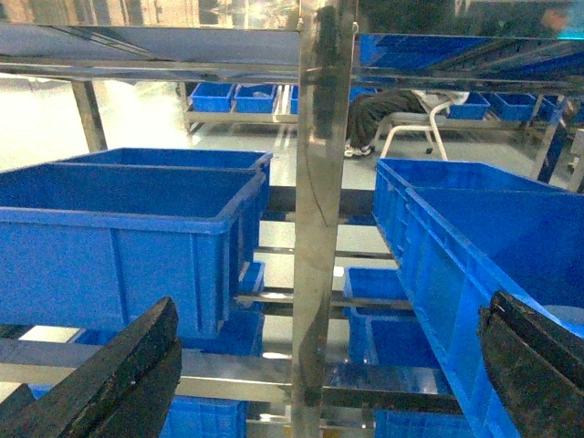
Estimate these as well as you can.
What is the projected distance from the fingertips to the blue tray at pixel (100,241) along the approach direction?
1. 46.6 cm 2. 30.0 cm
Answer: 2
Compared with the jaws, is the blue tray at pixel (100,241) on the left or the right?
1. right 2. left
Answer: 2
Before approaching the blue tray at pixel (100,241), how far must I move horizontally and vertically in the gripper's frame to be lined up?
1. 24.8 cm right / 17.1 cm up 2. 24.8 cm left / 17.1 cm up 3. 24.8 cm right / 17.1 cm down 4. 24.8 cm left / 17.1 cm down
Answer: 4
